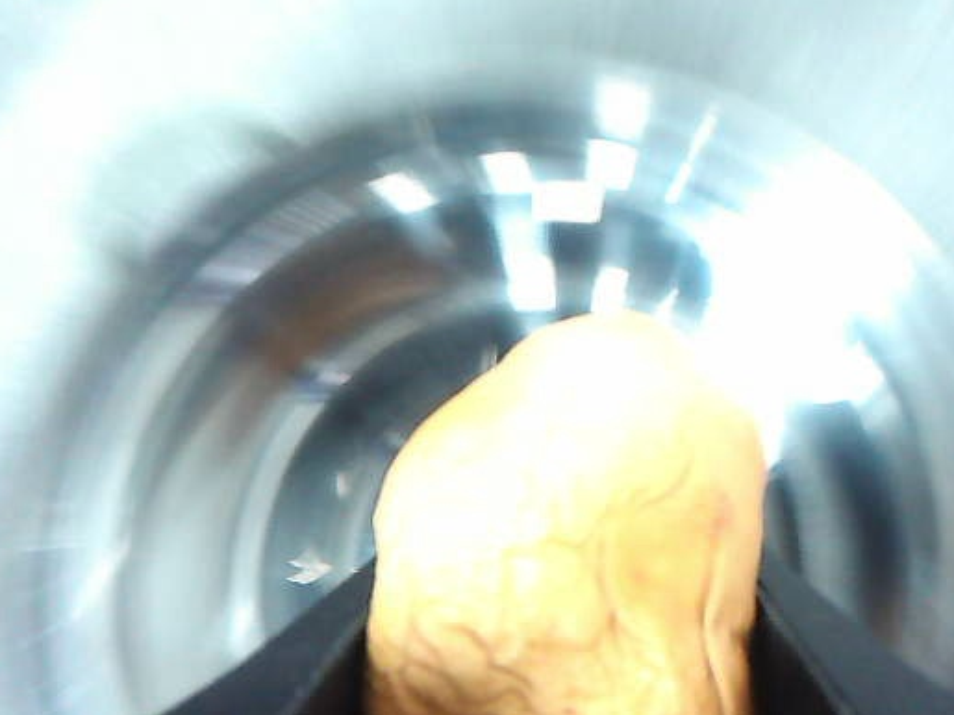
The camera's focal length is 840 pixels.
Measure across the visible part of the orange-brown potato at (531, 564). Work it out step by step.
Actual size ≈ 4.3 cm
Endpoints: (379, 560), (756, 571)
Apparent size = √((756 - 379)² + (571 - 560)²) = 377 px
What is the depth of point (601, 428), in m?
0.091
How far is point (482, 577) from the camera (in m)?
0.084
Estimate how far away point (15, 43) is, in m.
0.429
